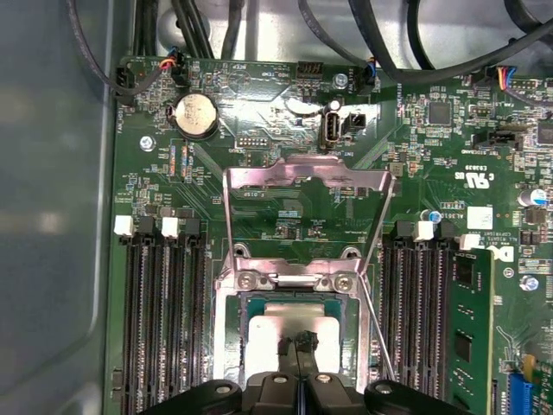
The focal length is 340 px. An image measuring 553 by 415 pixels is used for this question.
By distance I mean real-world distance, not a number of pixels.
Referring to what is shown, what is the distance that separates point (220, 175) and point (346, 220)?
0.066 meters

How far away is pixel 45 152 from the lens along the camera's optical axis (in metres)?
0.119

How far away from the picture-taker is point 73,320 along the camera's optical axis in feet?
0.462

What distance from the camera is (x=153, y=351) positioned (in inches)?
6.49

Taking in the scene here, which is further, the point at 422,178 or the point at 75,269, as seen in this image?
the point at 422,178

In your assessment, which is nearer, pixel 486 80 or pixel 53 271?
pixel 53 271

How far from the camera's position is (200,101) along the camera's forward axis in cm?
16.4

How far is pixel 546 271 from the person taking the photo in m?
0.175

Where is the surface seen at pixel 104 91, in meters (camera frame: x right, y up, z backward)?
(-0.081, 0.057, -0.161)

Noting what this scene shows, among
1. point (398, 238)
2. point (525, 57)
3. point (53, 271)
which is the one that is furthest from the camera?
point (525, 57)

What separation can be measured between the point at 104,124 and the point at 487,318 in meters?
0.191

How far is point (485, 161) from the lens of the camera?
175 millimetres

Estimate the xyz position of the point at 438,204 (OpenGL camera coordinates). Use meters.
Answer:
(0.083, 0.004, -0.174)

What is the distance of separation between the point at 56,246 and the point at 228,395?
8.5cm

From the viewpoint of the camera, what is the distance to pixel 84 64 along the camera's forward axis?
5.59 inches

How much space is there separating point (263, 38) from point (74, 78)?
9.9 cm

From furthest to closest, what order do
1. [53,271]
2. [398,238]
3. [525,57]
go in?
1. [525,57]
2. [398,238]
3. [53,271]

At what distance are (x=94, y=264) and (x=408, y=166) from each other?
0.523 feet

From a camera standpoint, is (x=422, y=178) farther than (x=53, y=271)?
Yes

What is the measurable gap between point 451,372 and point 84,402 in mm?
171

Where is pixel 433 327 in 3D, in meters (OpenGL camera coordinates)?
(0.078, -0.057, -0.168)

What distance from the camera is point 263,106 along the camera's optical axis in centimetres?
17.1

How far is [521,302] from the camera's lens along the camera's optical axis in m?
0.174
